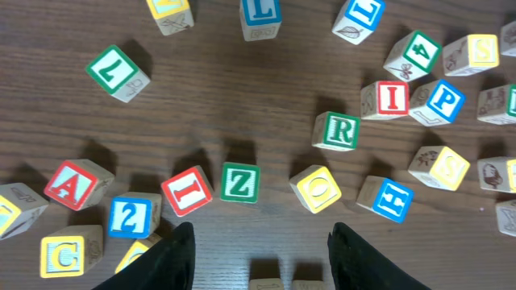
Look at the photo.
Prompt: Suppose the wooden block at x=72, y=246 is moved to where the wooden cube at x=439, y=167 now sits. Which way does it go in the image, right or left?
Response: right

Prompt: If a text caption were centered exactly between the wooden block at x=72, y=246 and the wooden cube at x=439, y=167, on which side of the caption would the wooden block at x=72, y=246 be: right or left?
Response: left

